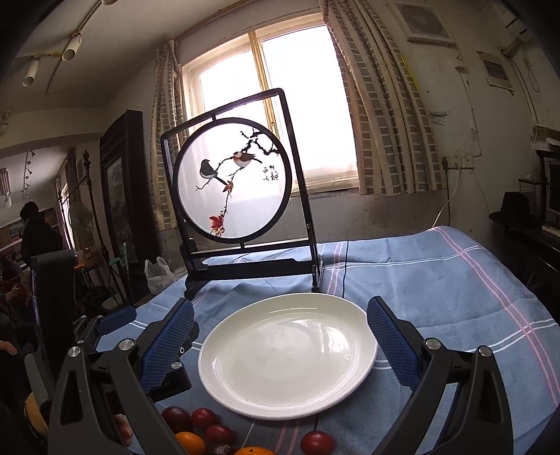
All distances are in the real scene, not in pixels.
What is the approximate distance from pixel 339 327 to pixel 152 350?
0.998 feet

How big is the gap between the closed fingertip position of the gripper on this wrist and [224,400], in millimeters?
176

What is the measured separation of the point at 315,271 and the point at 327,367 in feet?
0.744

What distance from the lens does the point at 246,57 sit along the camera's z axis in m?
1.020

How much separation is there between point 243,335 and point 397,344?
0.316m

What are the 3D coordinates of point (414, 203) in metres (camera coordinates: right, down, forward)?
(0.695, -0.179, 0.958)

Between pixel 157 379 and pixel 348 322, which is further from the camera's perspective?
pixel 348 322

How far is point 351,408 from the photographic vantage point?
17.5 centimetres

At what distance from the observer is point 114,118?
1422mm

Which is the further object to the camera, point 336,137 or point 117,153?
point 117,153

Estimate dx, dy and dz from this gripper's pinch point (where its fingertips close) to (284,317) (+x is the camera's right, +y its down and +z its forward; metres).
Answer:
(0.005, 0.106, 0.244)

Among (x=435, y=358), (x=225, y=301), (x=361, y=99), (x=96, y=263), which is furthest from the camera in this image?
(x=96, y=263)

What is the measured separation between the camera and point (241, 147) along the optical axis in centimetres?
45.2

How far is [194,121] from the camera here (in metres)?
0.443

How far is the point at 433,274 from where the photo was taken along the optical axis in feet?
1.244

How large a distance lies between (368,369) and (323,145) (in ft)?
3.677

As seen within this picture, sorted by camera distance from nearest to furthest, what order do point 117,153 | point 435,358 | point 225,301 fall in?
point 435,358 < point 225,301 < point 117,153

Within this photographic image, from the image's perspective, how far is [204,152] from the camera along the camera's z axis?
465 mm

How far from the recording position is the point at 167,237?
1548 millimetres

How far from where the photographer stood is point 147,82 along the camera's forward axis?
121.5cm

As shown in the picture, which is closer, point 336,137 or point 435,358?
point 435,358

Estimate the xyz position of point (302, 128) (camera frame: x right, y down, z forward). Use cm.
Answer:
(12.1, -61.6, 110.1)

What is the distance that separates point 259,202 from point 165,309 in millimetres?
362

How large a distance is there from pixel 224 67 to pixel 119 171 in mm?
1120

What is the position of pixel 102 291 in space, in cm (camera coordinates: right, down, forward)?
(-247.4, 73.1, 214.0)

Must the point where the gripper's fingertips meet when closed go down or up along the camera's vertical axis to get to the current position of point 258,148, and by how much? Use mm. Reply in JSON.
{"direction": "up", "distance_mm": 237}

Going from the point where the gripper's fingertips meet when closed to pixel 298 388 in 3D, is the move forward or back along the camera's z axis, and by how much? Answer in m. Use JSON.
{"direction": "forward", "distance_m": 0.090}
